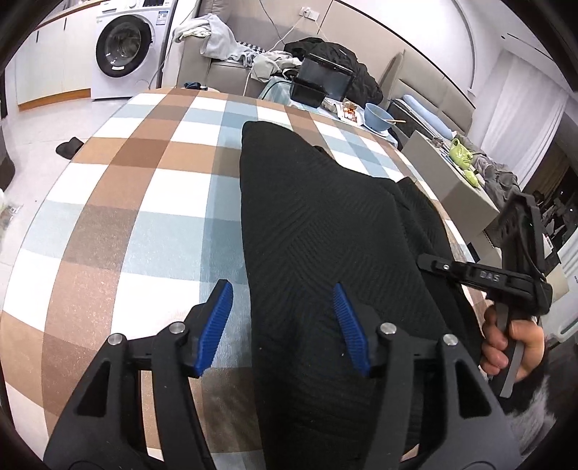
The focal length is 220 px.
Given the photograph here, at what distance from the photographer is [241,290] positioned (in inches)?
6.74

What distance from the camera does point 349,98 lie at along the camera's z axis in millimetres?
1300

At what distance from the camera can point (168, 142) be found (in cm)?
26.1

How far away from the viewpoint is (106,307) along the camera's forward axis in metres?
0.120

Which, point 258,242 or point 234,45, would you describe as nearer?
point 258,242

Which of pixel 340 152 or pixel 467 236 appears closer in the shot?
pixel 340 152

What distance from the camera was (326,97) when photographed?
100.7cm

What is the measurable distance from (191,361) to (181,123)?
0.344 meters

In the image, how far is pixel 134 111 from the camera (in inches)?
11.50

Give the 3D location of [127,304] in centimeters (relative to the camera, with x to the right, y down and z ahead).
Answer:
(-11.2, 5.6, 12.9)

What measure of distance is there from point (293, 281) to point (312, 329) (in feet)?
0.118

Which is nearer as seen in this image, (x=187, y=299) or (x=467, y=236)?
(x=187, y=299)

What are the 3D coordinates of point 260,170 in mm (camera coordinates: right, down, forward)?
(-18, -57, 213)

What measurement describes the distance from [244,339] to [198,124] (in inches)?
12.41

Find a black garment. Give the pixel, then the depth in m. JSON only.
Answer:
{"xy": [325, 224], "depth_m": 0.198}

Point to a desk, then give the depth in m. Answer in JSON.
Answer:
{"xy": [126, 203], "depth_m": 0.183}

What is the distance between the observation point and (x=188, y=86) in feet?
3.485

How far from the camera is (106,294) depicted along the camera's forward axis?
12.6 cm

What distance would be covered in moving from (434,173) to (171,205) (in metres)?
0.898
